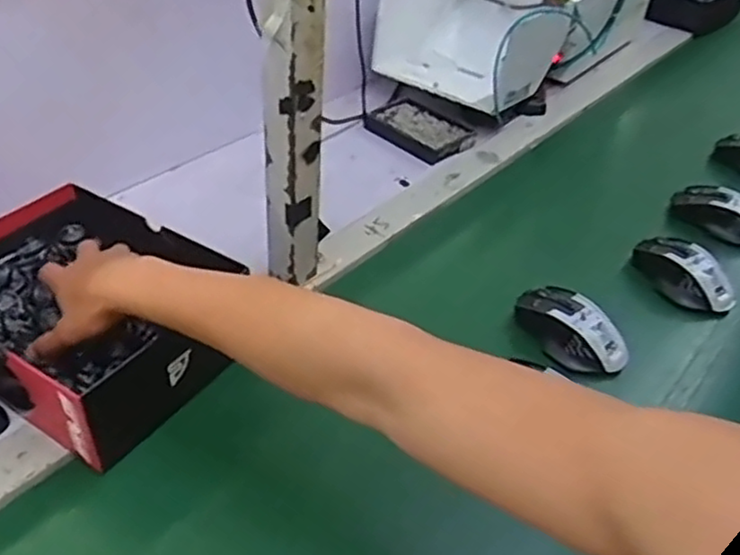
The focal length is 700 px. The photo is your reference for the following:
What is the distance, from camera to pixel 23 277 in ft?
2.159

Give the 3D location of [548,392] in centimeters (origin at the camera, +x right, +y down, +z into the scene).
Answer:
(9.5, 6.2, 37.4)

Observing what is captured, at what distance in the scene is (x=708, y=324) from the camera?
72.6cm

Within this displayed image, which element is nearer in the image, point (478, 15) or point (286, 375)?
point (286, 375)

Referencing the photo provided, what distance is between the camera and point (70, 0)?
72.8 centimetres

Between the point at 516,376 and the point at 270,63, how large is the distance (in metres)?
0.340

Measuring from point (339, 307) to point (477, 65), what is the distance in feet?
2.432

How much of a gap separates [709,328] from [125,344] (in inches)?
22.77

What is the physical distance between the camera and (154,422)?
0.561 metres

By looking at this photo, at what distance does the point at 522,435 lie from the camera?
359mm

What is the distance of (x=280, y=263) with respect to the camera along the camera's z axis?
71.7 cm

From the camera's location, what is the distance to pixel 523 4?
1089 mm

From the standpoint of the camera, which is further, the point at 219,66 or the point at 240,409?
the point at 219,66

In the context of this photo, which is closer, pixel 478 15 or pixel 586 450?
pixel 586 450

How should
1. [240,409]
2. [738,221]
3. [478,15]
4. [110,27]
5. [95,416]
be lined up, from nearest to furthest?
1. [95,416]
2. [240,409]
3. [110,27]
4. [738,221]
5. [478,15]

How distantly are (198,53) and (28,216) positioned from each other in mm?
259

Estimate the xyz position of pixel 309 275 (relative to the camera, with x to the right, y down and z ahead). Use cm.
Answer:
(-6.4, -0.2, 73.1)

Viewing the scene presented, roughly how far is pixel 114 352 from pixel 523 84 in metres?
0.687

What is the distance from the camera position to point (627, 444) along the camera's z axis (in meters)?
0.321

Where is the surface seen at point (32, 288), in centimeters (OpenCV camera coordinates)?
(-31.6, 1.1, 64.8)

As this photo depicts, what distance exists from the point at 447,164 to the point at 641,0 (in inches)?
21.58

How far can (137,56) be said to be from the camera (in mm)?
774

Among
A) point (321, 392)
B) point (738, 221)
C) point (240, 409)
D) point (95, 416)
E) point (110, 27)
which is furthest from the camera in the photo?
point (738, 221)
